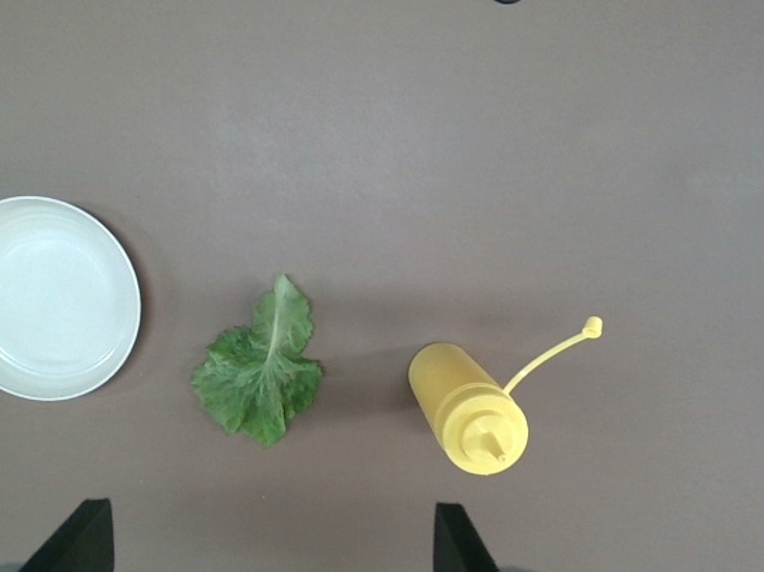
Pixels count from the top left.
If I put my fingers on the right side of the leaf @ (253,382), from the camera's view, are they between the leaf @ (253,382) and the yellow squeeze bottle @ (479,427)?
yes
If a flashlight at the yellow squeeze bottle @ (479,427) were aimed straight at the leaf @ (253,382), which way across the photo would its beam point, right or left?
left
